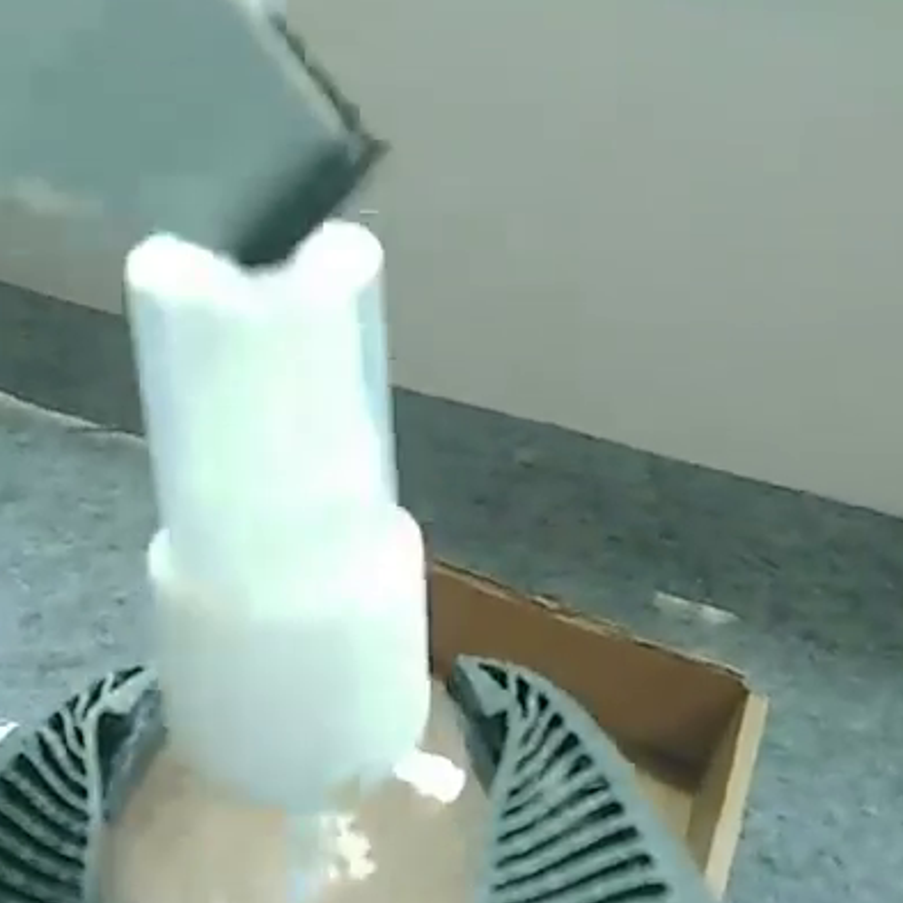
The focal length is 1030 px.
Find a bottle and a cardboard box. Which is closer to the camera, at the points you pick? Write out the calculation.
Bottle: at (294, 849), depth ≈ 10.5 cm
Cardboard box: at (681, 716), depth ≈ 32.1 cm
Compare the depths: 10.5 < 32.1
Answer: bottle
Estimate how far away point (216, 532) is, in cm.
9.7
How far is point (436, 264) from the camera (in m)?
0.470
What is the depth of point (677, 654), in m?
0.313
